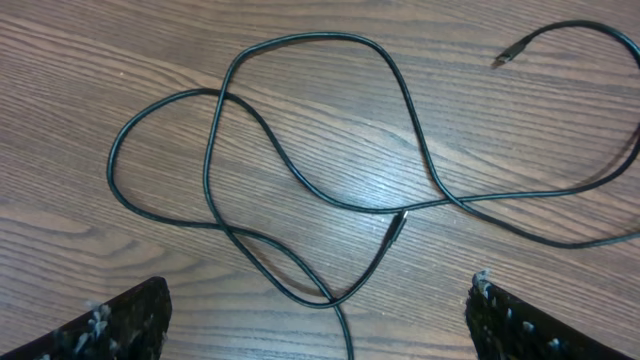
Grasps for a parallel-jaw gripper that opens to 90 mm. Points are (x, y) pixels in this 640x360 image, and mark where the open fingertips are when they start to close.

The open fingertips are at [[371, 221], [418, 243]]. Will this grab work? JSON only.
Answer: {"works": true}

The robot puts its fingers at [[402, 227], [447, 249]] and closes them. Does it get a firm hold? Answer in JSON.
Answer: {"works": false, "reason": "finger_hits_object"}

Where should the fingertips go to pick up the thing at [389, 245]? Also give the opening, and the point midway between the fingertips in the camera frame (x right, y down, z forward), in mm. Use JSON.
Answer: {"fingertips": [[380, 225], [407, 240]], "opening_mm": 27, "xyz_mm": [64, 46, 285]}

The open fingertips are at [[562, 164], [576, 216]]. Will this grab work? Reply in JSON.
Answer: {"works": true}

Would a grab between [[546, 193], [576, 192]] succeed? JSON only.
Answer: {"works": false, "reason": "too_narrow"}

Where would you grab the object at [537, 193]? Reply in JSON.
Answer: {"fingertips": [[557, 177], [564, 208]]}

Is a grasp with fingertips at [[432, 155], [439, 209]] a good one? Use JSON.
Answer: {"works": false, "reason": "slips"}

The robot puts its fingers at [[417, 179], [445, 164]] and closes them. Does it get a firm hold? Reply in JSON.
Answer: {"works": true}

